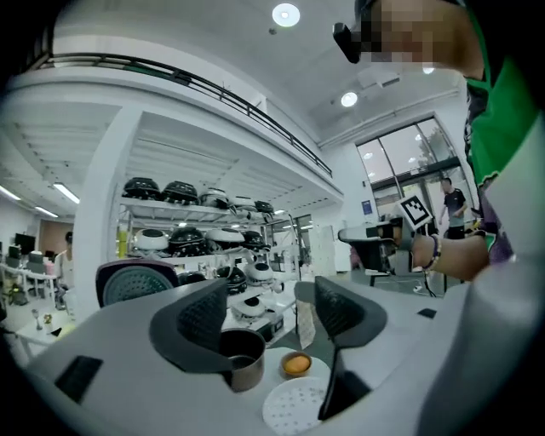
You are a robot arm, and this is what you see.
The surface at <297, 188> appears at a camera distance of 3.71 metres.
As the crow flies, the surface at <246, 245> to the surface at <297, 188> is 2.78 metres.
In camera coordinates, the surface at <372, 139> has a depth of 3.97 metres.
